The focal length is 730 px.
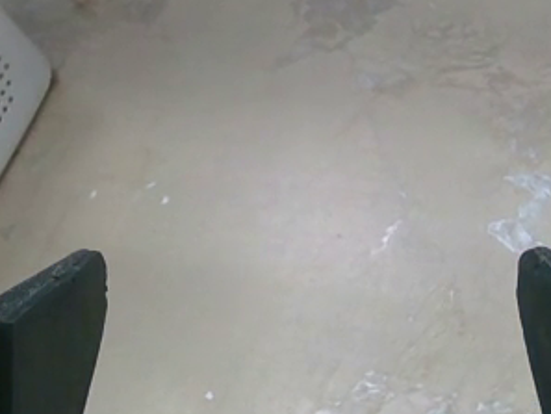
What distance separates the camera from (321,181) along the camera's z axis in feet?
1.769

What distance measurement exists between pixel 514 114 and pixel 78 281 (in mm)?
431

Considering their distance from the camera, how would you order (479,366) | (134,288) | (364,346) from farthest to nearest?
1. (134,288)
2. (364,346)
3. (479,366)

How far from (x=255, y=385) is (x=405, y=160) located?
0.188 m

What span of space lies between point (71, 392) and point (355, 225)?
0.394 m

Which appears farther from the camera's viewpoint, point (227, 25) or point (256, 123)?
point (227, 25)

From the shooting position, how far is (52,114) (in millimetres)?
683

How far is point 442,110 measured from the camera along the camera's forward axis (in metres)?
0.527

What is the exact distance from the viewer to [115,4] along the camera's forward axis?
72.2 centimetres

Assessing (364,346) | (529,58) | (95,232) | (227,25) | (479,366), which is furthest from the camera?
(227,25)

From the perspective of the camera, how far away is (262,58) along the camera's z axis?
2.024ft

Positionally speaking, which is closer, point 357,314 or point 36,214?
point 357,314

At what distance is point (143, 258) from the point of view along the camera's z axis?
0.569 metres

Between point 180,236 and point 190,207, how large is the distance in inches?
0.99

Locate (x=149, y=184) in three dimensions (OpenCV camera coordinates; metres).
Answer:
(-0.102, -0.018, 0.600)

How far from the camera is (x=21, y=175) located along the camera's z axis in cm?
66.1

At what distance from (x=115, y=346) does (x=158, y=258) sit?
0.071 m

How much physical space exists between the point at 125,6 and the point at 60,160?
174 millimetres

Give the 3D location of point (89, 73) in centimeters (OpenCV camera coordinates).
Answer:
(-17.3, -12.5, 68.9)

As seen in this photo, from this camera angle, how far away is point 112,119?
65.0 centimetres

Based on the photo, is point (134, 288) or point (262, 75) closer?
point (134, 288)

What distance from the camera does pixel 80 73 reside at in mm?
694

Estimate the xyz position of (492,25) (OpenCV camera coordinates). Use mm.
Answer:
(166, -139, 544)
